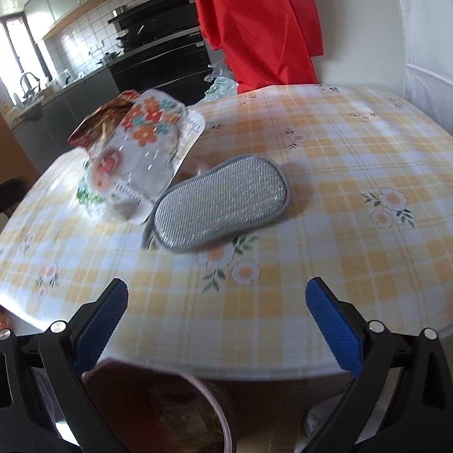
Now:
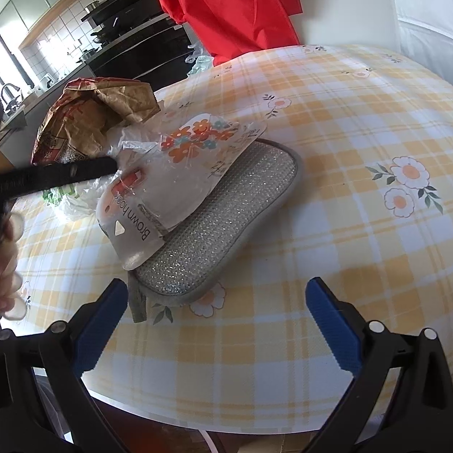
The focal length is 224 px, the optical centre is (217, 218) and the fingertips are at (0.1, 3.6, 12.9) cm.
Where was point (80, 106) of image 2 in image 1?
[123, 112]
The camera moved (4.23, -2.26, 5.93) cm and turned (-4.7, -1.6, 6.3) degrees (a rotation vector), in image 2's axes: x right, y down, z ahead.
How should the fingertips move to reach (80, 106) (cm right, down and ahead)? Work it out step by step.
In image 1: (123, 112)
Lens distortion: too large to triangulate
Depth ≈ 19.9 cm
Right of the camera ≈ -15.9 cm
Down from the camera ≈ -13.0 cm
From the fingertips = (right, down, depth) - fingertips = (-15.9, -13.0, 19.9) - (0.1, 3.6, 12.9) = (-16.0, -16.6, 7.0) cm
Between the fingers? no
